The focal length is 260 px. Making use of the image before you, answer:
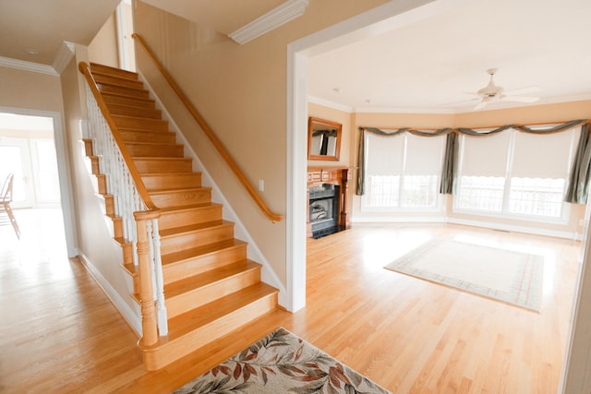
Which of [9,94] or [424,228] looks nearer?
[9,94]

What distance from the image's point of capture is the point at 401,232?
5555 mm

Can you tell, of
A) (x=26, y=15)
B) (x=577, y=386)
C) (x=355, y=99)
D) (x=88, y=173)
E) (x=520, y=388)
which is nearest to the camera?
(x=577, y=386)

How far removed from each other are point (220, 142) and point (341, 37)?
1.76 meters

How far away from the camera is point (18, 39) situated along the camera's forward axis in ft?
8.96

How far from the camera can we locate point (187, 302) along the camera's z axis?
7.18 ft

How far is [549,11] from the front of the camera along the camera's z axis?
2.23 m

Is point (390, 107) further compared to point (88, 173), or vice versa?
point (390, 107)

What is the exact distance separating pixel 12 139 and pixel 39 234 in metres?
4.75

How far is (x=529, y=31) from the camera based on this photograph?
2584mm

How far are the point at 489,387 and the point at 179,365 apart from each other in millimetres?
2094

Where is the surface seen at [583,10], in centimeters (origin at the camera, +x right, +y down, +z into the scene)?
(242, -157, 220)

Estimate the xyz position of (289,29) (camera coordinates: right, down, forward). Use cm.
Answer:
(-5, -141, 221)

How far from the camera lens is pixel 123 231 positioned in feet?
7.77

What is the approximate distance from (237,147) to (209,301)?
1571 millimetres

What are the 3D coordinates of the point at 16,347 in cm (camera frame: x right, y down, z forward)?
(-215, 116, 201)

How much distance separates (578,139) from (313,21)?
579cm

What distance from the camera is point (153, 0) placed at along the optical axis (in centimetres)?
199

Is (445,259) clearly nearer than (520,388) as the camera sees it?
No

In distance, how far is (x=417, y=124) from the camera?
20.2ft

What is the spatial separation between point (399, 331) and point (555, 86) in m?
4.98

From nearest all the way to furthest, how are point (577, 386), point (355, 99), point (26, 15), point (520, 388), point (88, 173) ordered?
point (577, 386)
point (520, 388)
point (26, 15)
point (88, 173)
point (355, 99)

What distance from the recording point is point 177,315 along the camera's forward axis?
2.14m
